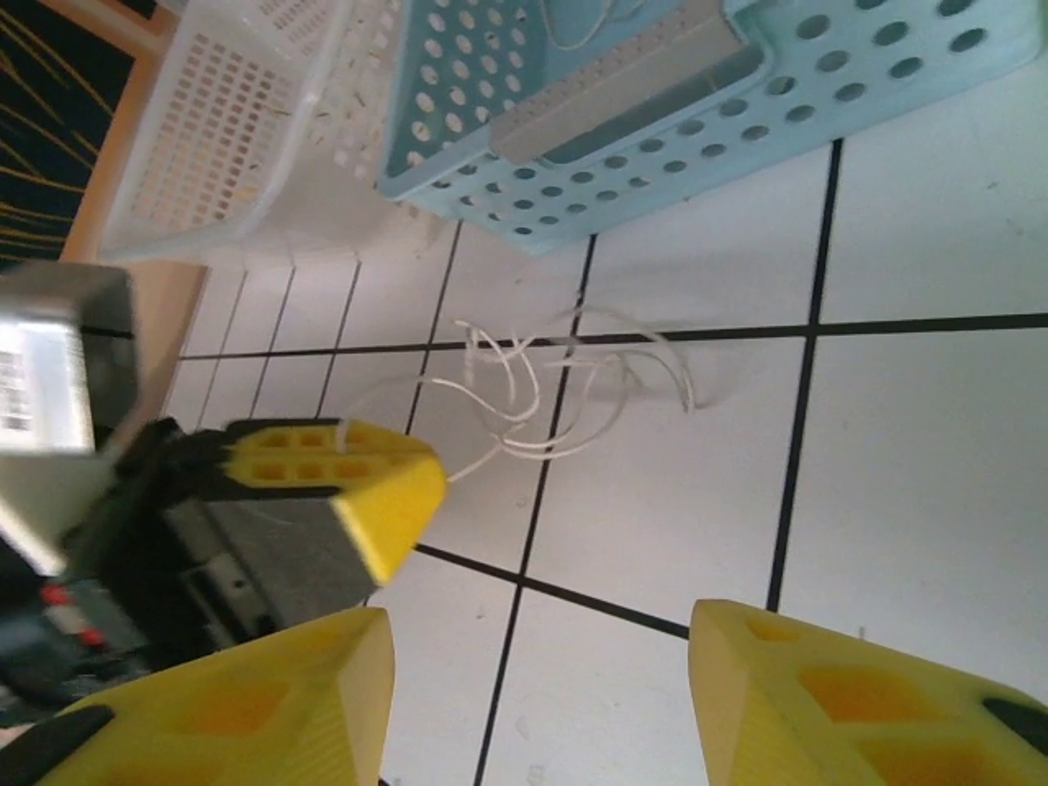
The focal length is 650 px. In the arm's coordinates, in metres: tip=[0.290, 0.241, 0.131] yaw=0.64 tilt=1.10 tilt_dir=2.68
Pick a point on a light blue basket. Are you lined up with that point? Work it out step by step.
Light blue basket: pixel (816, 69)
Going straight down, the gripper lands at: (836, 669)
Offset right in the image ≈ 0.046 m (measured in the arm's xy plane; from this camera angle, the point appears left of the landing spot)
Offset up in the image ≈ 0.153 m
Image right, in the arm's axes = (cos(yaw), sin(yaw)) = (cos(0.64), sin(0.64)) = (0.802, 0.597)
Image up, in the arm's axes = (-sin(yaw), cos(yaw)) = (-0.597, 0.802)
Move = offset right · image right + offset up · image up = 0.046 · (0.802, 0.597) + 0.153 · (-0.597, 0.802) = (-0.054, 0.150) m
Goal = tip + move = (0.290, 0.241) + (-0.054, 0.150) = (0.236, 0.391) m
Length of the move = √((-0.054)² + 0.150²) = 0.159 m
Lined up (within 0.02 m)? 0.159 ≥ 0.02, so no
